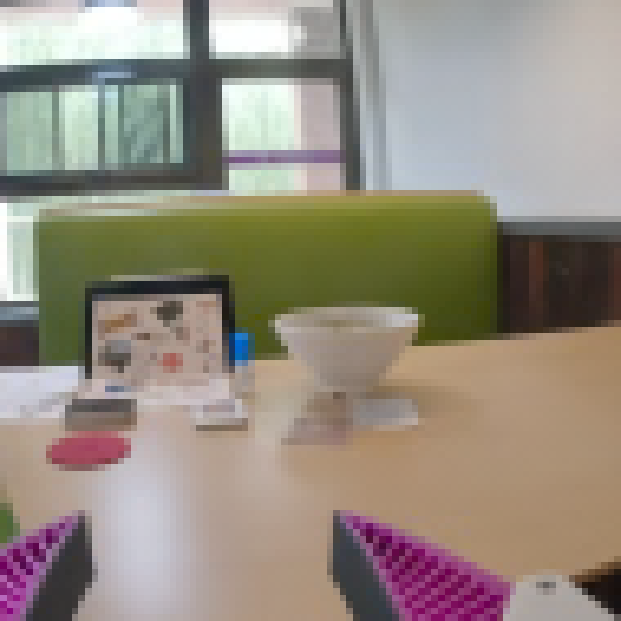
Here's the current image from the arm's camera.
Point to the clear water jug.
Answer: Not visible
Let me know the depth of the wooden desk located at column 460, row 486. In meters, please. Round it.
Answer: 0.5
Where in the image do you see a white bowl, and how far from the camera (in meters)?
Answer: column 343, row 356, 0.7 meters
